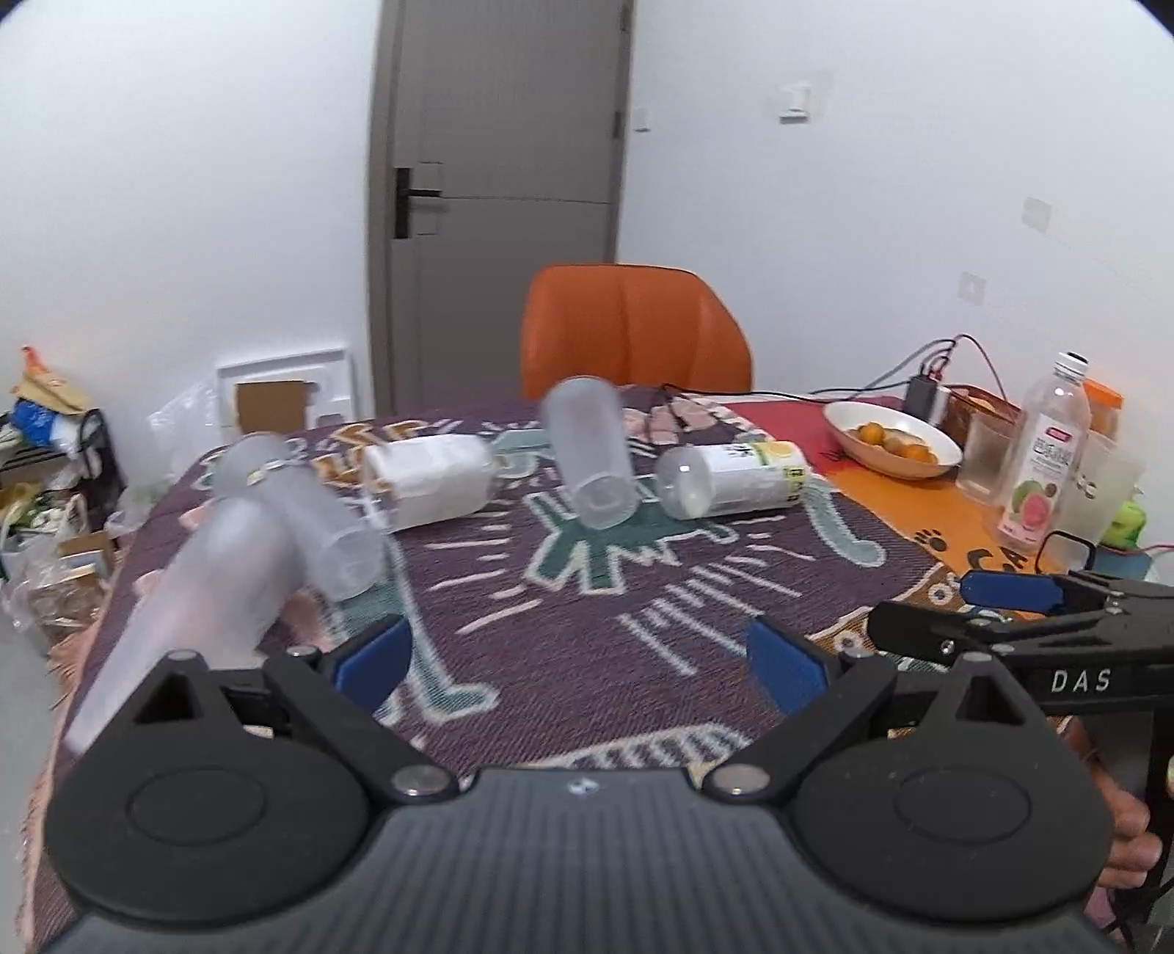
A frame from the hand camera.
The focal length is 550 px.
Operator: Any idea how wide the labelled bottle at pixel [719, 478] is? No need to be exact.
Robot: approximately 6 cm
Operator: How far away from the viewer does the guava drink bottle at pixel [1041, 492] sit? No need to be exact.
Robot: approximately 42 cm
Operator: Out of the fruit bowl at pixel [850, 415] and the patterned cloth at pixel [569, 643], which is closer in?
Robot: the patterned cloth
